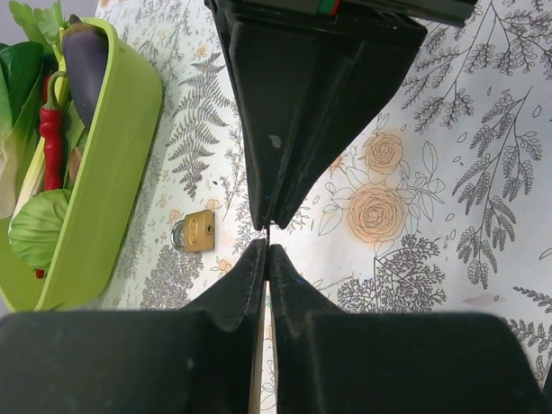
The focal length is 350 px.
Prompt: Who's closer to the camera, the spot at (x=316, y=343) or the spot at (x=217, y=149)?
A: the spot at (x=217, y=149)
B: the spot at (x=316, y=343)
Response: B: the spot at (x=316, y=343)

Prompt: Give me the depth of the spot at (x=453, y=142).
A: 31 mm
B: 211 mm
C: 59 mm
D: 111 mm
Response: B: 211 mm

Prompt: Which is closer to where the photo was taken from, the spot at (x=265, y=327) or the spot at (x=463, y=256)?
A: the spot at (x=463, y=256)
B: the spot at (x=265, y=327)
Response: B: the spot at (x=265, y=327)

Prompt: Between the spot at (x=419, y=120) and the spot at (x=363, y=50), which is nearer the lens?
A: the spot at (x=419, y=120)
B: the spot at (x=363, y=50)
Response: B: the spot at (x=363, y=50)

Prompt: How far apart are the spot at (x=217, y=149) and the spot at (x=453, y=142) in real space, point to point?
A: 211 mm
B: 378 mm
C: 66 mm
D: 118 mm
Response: A: 211 mm

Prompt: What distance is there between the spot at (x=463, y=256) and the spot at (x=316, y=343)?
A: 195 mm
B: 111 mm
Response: A: 195 mm

